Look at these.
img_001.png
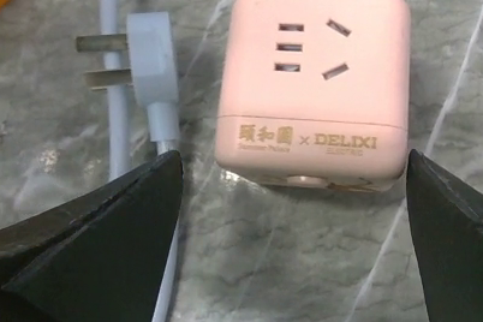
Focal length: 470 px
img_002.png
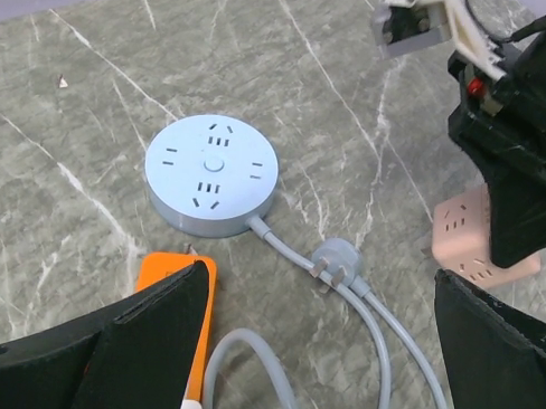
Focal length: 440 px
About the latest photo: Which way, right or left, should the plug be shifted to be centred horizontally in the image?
Left.

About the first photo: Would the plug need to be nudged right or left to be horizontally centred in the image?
Left.

